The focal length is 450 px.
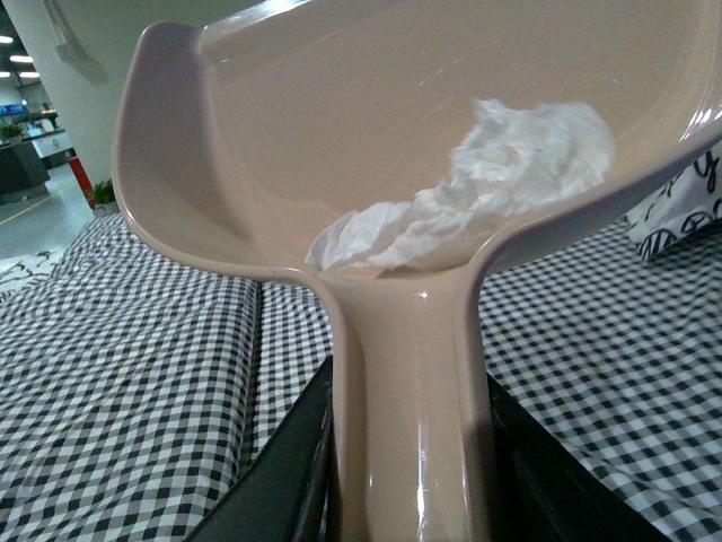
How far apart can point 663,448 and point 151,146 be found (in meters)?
0.48

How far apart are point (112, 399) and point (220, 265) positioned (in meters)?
0.49

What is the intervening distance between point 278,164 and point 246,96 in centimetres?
4.6

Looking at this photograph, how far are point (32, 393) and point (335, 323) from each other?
614 millimetres

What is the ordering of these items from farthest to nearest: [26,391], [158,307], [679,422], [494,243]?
[158,307] → [26,391] → [679,422] → [494,243]

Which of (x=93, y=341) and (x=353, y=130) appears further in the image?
(x=93, y=341)

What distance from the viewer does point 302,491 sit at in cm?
6.5

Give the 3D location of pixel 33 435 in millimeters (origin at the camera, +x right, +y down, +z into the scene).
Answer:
(-342, 165, 467)

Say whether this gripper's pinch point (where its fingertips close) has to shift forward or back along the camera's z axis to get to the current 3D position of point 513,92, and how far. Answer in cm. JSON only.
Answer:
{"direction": "forward", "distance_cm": 6.6}

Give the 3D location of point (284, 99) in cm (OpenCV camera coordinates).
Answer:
(-3.7, -8.6, 21.7)

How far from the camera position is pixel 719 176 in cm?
70.1

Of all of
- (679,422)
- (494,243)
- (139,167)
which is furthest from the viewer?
(679,422)

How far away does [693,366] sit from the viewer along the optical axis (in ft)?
1.60

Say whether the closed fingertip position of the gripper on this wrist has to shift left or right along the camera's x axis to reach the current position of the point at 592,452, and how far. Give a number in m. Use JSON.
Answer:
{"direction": "right", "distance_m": 0.214}

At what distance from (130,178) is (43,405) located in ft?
1.58

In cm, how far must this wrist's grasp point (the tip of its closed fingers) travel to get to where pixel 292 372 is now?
59.0

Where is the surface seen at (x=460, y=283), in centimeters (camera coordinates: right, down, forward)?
(1.9, 0.1, 8.5)

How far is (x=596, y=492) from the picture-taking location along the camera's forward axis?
65 mm

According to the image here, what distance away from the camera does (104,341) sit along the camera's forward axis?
64.5cm

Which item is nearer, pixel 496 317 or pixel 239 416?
pixel 239 416

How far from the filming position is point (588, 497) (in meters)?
0.06

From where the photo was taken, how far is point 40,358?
0.63 metres

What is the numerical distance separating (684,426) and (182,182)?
491mm

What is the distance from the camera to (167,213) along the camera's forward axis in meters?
0.17

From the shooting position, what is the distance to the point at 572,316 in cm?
62.1

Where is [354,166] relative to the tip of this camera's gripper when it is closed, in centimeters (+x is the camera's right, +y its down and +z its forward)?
(-1.1, -6.9, 9.1)
